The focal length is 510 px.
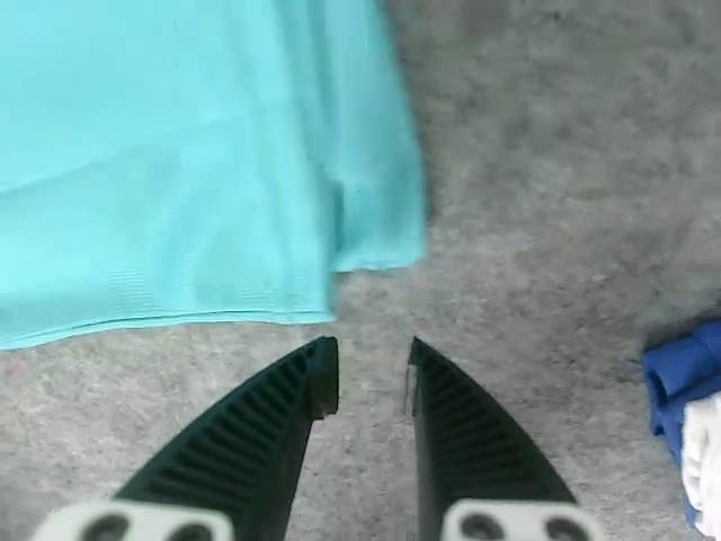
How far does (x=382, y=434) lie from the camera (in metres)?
0.208

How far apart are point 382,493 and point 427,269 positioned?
0.117m

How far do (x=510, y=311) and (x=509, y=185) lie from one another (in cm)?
4.6

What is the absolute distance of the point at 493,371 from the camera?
0.617ft

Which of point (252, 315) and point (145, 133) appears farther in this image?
point (252, 315)

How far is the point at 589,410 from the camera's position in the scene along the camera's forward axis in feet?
0.646

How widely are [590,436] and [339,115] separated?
160 millimetres

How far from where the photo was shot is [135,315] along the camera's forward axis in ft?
0.592

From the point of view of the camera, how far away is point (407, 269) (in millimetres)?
166

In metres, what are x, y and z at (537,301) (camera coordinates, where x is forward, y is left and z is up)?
(0.170, -0.056, -0.010)

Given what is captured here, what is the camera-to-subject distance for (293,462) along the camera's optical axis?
10.1cm

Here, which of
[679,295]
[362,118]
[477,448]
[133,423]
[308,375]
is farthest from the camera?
[133,423]

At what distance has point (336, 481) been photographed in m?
0.223

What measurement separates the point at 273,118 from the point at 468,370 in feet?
0.366

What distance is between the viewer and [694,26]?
0.126 metres

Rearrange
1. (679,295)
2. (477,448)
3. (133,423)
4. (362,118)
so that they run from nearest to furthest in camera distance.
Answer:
(477,448) → (362,118) → (679,295) → (133,423)

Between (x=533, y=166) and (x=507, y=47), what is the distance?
33 mm

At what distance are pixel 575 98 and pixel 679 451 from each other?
132 millimetres

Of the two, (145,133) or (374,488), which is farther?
(374,488)

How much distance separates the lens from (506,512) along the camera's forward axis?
76mm

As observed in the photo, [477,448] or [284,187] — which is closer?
[477,448]

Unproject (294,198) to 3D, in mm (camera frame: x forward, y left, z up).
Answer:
(153, 23, 22)

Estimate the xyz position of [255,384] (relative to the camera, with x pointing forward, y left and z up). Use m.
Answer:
(0.110, 0.025, -0.025)
